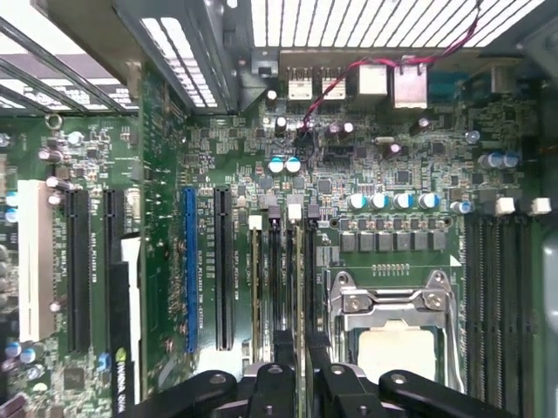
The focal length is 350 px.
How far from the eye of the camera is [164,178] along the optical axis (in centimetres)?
14.9

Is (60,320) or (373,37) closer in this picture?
(373,37)

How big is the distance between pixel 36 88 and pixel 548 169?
0.892 feet

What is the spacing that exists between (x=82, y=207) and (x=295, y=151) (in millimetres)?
123

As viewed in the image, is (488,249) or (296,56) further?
(488,249)

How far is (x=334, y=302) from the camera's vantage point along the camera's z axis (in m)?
0.197

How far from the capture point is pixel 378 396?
0.102m

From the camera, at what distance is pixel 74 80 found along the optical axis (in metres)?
0.150

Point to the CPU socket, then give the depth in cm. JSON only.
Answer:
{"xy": [391, 336], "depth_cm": 19.2}

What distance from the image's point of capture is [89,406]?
19.5 centimetres

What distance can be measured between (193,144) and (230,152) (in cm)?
2.2

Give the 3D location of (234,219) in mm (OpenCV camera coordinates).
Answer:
(-24, 3, 197)

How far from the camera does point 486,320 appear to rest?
0.654ft

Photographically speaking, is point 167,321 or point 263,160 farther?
point 263,160

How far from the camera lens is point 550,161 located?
0.638 ft

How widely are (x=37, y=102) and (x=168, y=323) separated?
0.435 ft

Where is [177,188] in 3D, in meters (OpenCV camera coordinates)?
(-0.049, -0.013, 0.169)

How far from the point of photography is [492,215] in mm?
188
